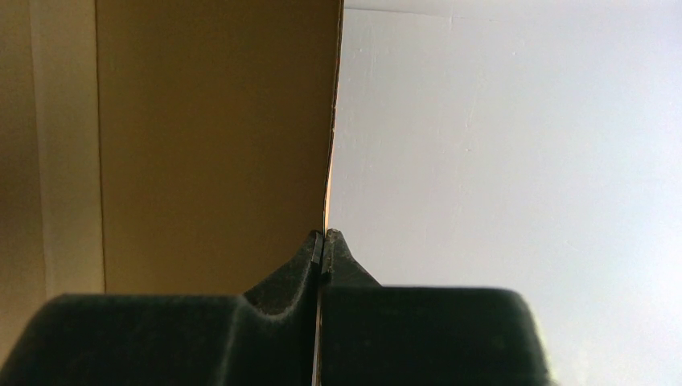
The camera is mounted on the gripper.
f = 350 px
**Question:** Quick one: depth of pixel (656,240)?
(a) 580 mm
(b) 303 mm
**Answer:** (a)

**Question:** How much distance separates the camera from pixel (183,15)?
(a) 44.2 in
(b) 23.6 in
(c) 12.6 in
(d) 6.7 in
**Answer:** (d)

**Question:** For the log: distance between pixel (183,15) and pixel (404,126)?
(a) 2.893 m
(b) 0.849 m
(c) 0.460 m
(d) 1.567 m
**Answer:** (c)

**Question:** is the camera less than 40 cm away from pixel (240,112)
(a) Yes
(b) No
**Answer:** (a)

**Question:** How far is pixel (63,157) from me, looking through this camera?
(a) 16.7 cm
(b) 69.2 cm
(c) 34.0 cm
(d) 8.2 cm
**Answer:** (a)

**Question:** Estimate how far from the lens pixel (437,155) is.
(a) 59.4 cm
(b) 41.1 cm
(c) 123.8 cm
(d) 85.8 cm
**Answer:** (a)

